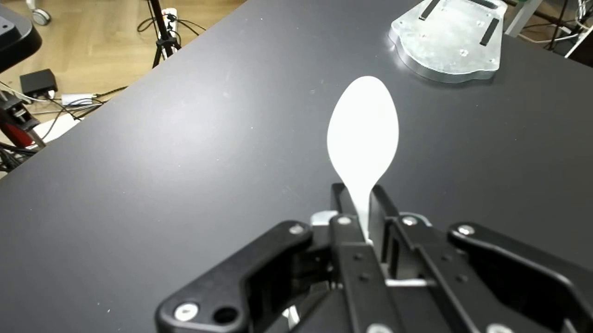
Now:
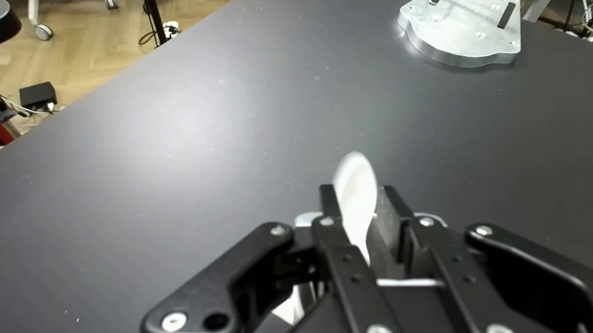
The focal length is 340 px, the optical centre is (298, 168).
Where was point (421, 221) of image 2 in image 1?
on the gripper
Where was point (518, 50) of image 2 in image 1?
[497, 67]
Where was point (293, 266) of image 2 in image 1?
on the gripper
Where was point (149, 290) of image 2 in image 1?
[167, 285]
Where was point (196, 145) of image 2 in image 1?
[204, 156]
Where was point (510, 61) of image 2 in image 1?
[489, 77]
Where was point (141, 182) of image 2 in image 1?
[156, 190]
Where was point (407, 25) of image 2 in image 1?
[397, 40]
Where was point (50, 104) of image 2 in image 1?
[51, 92]
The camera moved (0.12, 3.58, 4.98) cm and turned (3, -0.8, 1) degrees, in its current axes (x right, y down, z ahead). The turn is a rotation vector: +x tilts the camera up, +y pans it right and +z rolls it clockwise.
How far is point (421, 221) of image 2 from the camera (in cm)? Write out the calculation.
Match in image 1: it moves with the camera, so can't triangulate
Depth ~ 13.0 cm
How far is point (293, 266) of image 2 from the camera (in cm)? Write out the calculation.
Match in image 1: it moves with the camera, so can't triangulate
Depth ~ 12.0 cm
